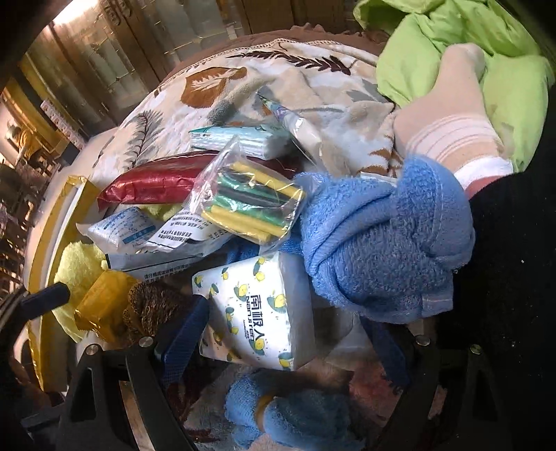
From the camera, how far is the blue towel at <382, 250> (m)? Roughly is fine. 0.07 meters
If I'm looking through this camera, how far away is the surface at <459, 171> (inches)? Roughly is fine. 4 inches
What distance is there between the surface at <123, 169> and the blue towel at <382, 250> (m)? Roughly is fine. 0.30 meters
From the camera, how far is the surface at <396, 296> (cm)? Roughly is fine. 7 centimeters
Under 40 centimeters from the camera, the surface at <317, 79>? yes
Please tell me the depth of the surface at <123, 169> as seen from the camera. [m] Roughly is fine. 0.21 meters
